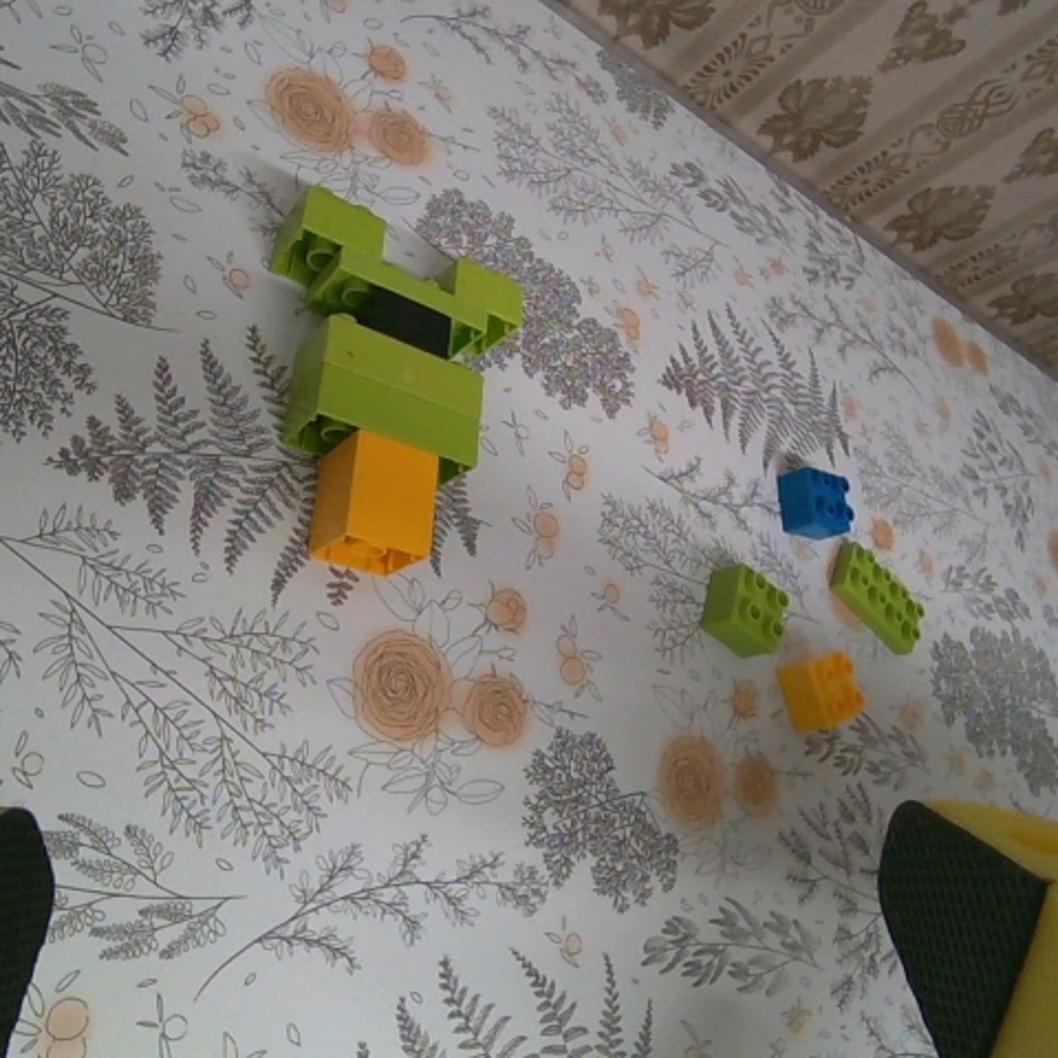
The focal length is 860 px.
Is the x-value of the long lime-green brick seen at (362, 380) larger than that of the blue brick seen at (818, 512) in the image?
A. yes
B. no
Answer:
B. no
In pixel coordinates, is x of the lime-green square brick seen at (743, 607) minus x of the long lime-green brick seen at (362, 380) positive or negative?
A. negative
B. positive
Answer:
B. positive
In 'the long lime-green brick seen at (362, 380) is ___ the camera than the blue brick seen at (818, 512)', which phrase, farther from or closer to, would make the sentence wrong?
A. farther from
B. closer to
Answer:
A. farther from
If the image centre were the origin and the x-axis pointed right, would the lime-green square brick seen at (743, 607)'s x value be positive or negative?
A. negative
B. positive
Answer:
B. positive
